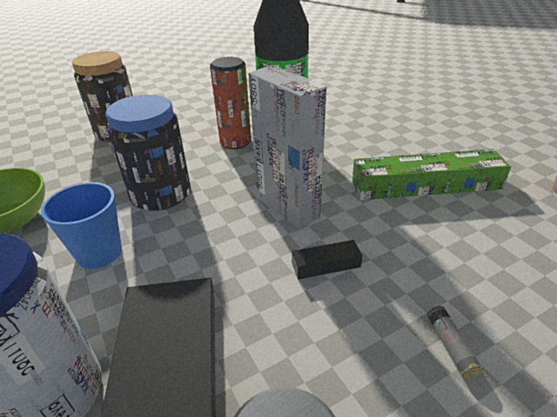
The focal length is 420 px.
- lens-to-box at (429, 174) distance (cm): 54.1
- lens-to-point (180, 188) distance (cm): 54.8
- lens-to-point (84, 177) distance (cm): 62.0
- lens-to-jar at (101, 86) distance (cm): 63.6
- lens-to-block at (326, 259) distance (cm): 44.6
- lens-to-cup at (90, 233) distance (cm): 43.4
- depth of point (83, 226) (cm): 42.4
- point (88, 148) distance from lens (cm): 68.7
